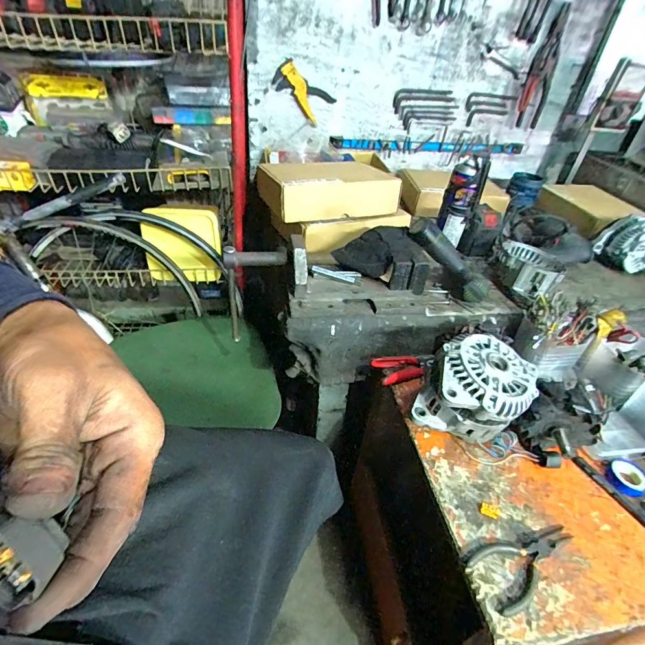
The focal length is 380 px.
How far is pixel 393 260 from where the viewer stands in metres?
0.697

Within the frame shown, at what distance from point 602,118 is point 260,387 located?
1299 mm

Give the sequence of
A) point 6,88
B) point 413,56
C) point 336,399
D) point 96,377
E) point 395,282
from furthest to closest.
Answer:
1. point 413,56
2. point 6,88
3. point 336,399
4. point 395,282
5. point 96,377

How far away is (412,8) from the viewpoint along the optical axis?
101.0cm

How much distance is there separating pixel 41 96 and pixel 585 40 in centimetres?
153.8

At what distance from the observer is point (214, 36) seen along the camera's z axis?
760 millimetres

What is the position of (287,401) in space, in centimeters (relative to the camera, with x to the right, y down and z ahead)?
(-10.2, 23.1, 112.2)

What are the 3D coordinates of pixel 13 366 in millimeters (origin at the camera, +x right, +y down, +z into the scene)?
(-146, 21, 180)

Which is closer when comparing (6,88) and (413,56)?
(6,88)

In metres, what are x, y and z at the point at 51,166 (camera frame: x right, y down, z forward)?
(-0.617, -0.355, 0.870)

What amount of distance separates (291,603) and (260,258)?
74.4cm

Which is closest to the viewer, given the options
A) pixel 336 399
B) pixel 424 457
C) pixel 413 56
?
pixel 424 457

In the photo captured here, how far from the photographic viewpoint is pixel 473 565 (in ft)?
1.494

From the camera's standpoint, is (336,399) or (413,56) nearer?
(336,399)

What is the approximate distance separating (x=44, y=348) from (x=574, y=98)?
178.7cm

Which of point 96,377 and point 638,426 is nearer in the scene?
point 96,377

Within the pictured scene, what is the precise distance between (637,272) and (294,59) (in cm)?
104.5

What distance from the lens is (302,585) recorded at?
2.826ft

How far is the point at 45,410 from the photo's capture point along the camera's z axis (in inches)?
6.80

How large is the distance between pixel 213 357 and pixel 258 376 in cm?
13.2

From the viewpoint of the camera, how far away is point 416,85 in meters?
1.128

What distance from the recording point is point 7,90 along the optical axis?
914 millimetres

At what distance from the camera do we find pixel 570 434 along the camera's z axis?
1.862 ft
